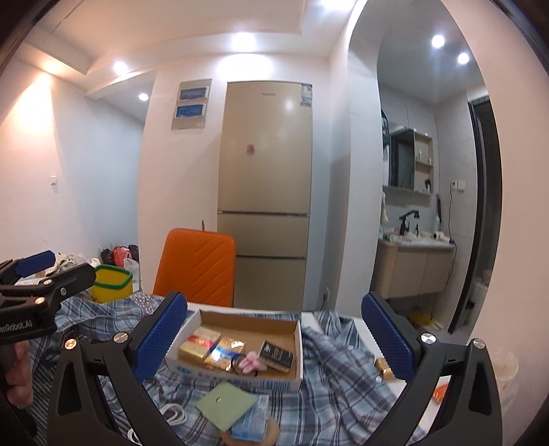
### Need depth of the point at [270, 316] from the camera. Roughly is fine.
~54cm

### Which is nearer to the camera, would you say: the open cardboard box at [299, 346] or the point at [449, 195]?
the open cardboard box at [299, 346]

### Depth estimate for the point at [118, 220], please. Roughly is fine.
~269cm

